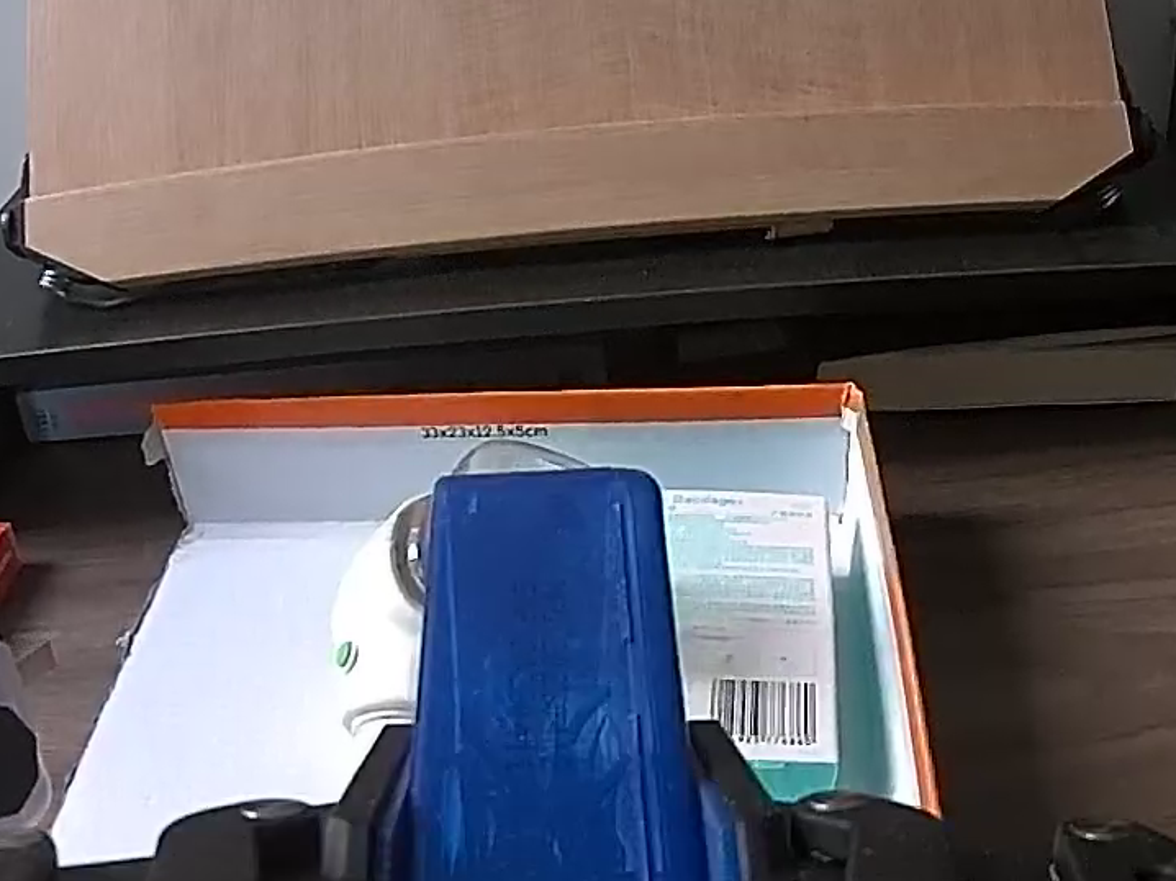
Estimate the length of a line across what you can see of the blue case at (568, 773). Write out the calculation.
Real size ≈ 2.9 cm
Edge pixels: (406, 776), (701, 772)
Size in pixels = √((701 - 406)² + (776 - 772)²) = 295 px
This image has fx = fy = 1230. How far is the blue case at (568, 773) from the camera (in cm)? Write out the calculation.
Depth = focal length × real size / size in pixels = 1230 × 2.9 / 295 = 12.1 cm
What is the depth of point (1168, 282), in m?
0.356
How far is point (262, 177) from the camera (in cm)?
38.0
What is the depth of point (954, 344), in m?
0.398
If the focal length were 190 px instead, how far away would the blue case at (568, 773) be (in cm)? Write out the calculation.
Depth = focal length × real size / size in pixels = 190 × 2.9 / 295 = 1.9 cm
